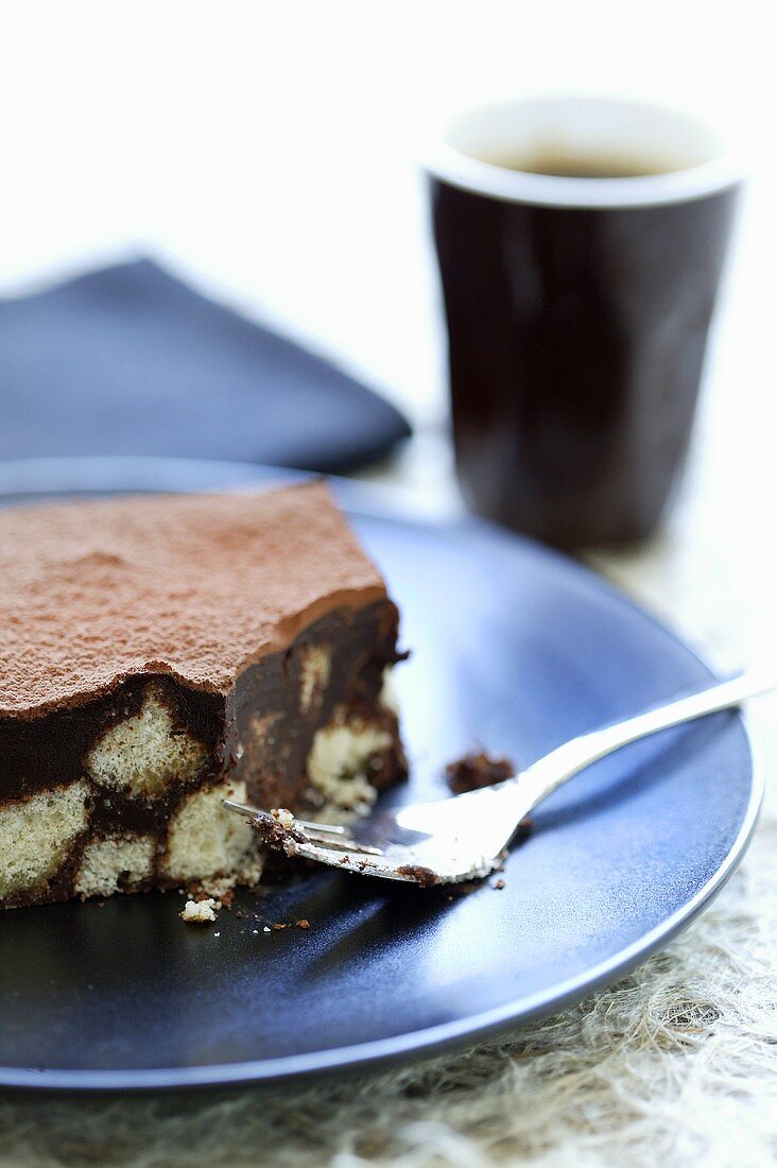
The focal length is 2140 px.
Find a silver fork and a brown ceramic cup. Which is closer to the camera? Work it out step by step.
Silver fork: pixel (476, 813), depth ≈ 40.6 cm
Brown ceramic cup: pixel (577, 305), depth ≈ 49.1 cm
Comparison: 40.6 < 49.1
Closer: silver fork
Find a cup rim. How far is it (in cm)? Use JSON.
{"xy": [583, 187], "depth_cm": 48.4}
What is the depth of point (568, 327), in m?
0.495
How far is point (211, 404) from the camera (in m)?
0.549
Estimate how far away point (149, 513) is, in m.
0.453
